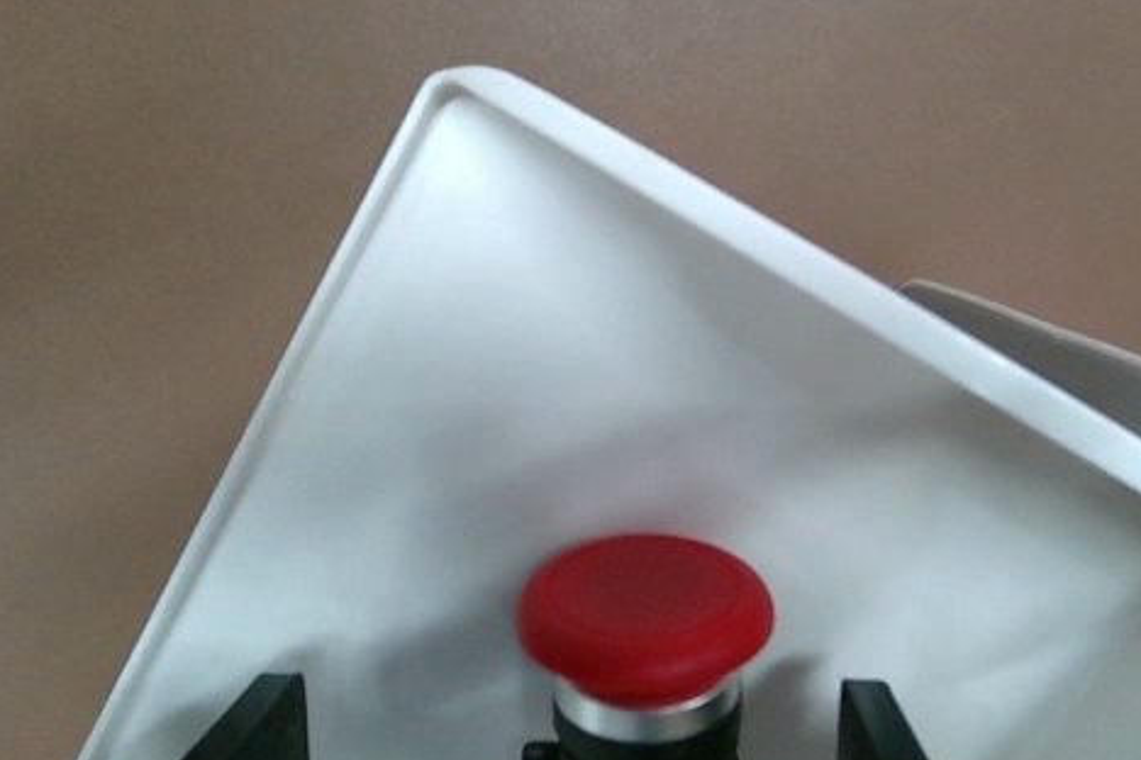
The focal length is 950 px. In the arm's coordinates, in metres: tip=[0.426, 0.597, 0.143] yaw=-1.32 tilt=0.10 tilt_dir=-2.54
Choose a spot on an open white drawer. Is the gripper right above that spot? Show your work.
Open white drawer: pixel (349, 334)
Going straight down, the gripper lands at: (582, 707)
Error right in the image ≈ -0.033 m
Error up in the image ≈ 0.067 m
Image right, in the arm's axes = (cos(yaw), sin(yaw)) = (cos(-1.32), sin(-1.32)) = (0.248, -0.969)
Image up, in the arm's axes = (-sin(yaw), cos(yaw)) = (0.969, 0.248)
Move = error right · image right + error up · image up = -0.033 · (0.248, -0.969) + 0.067 · (0.969, 0.248) = (0.057, 0.049) m
Target = tip + move = (0.426, 0.597) + (0.057, 0.049) = (0.483, 0.646) m
Length of the move = √(0.057² + 0.049²) = 0.075 m
Lined up (within 0.02 m)? 0.075 ≥ 0.02, so no
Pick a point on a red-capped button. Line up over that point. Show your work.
Red-capped button: pixel (644, 619)
Going straight down, the gripper lands at: (582, 707)
Error right in the image ≈ 0.011 m
Error up in the image ≈ 0.026 m
Image right, in the arm's axes = (cos(yaw), sin(yaw)) = (cos(-1.32), sin(-1.32)) = (0.248, -0.969)
Image up, in the arm's axes = (-sin(yaw), cos(yaw)) = (0.969, 0.248)
Move = error right · image right + error up · image up = 0.011 · (0.248, -0.969) + 0.026 · (0.969, 0.248) = (0.028, -0.004) m
Target = tip + move = (0.426, 0.597) + (0.028, -0.004) = (0.454, 0.593) m
Length of the move = √(0.028² + (-0.004)²) = 0.028 m
Lined up already (within 0.02 m)? 0.028 ≥ 0.02, so no
